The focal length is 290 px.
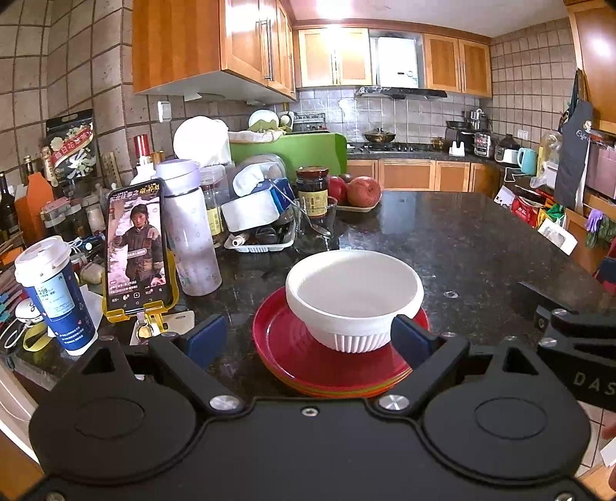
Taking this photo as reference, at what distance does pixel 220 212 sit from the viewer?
1.702 feet

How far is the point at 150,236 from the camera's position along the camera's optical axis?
28.7 cm

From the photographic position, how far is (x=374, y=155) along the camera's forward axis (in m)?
2.591

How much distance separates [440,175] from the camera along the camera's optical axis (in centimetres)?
262.0

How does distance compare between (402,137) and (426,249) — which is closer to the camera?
(426,249)

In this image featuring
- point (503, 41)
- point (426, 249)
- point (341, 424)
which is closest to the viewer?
point (341, 424)

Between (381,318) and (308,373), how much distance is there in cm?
9.8

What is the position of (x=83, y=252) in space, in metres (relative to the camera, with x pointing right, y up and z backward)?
(-0.512, -0.002, -0.498)

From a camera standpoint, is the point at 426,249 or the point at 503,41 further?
the point at 503,41

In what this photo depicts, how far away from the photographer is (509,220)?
60.4 centimetres

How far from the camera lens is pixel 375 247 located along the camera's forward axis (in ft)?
1.687

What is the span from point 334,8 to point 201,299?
107.14 inches

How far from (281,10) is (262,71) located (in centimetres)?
107.0

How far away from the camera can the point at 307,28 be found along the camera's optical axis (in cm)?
223.5

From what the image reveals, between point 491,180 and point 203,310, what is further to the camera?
point 491,180

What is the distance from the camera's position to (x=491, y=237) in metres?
0.526

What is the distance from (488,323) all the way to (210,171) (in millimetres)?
519

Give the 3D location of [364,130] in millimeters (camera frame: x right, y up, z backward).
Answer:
(600, 1369, -3009)

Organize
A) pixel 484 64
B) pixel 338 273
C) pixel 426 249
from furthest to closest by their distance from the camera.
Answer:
pixel 484 64 > pixel 426 249 > pixel 338 273

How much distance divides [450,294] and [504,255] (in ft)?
0.632

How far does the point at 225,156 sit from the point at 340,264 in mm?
409

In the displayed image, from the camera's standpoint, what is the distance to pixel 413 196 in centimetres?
78.5

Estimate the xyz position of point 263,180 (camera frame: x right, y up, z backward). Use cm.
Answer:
(-9.6, 14.3, -56.5)
